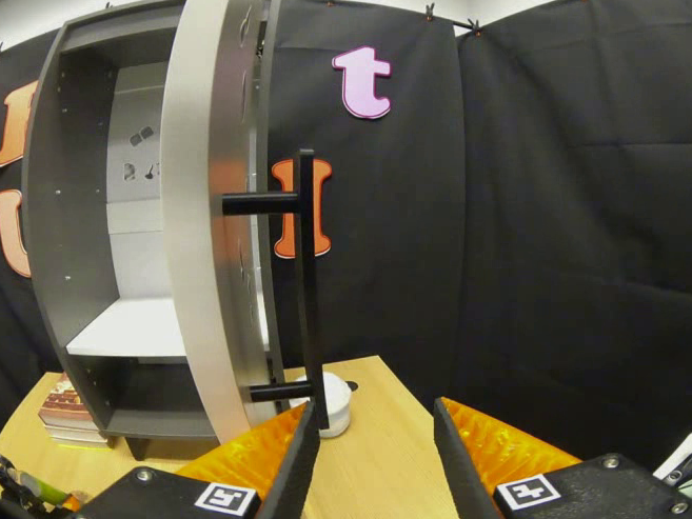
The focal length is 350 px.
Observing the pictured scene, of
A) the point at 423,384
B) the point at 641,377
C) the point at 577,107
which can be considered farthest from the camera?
the point at 423,384

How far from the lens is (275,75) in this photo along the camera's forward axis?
851 millimetres

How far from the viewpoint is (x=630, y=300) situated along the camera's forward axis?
0.556 m

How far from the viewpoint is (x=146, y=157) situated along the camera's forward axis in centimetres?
61.1

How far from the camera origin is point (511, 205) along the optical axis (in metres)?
0.908

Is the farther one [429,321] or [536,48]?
[429,321]

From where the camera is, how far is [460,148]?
40.65 inches

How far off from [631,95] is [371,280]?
95.3cm

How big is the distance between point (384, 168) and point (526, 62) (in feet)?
1.983

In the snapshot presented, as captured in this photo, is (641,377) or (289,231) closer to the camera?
(641,377)

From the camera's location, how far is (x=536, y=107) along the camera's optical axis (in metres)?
0.760

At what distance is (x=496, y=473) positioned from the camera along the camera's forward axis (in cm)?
7.7

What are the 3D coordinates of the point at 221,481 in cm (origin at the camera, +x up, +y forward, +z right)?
(-7.7, 7.8, -4.0)

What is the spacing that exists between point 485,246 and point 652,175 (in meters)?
0.608

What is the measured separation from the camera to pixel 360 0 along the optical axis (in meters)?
0.881

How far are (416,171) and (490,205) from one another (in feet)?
0.883

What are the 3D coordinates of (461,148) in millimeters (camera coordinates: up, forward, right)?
(422, 1032, 386)

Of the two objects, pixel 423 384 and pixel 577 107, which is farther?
pixel 423 384

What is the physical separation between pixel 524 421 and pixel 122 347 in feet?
3.502

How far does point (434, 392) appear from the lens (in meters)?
1.184

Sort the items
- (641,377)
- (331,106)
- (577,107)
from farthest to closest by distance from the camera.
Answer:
(331,106)
(577,107)
(641,377)

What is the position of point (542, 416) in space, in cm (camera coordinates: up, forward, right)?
(-53.0, 76.8, 56.6)

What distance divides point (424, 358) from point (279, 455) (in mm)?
1136
